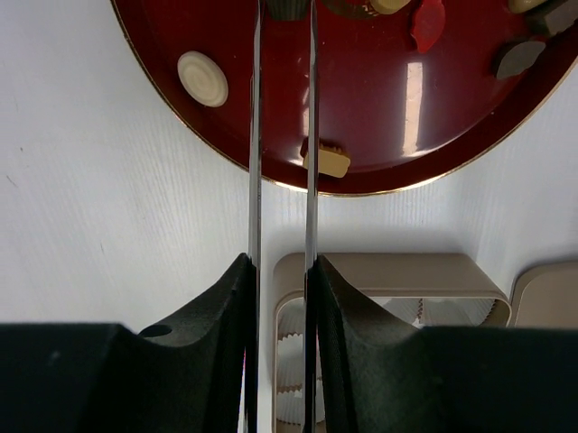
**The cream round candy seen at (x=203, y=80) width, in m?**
Just about 0.025 m.

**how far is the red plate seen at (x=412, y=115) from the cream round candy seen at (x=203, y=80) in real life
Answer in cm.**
Close to 14.8 cm.

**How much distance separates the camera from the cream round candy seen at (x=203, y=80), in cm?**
It's 22.9 cm away.

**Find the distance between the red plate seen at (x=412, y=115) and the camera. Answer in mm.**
Estimated at 256 mm.

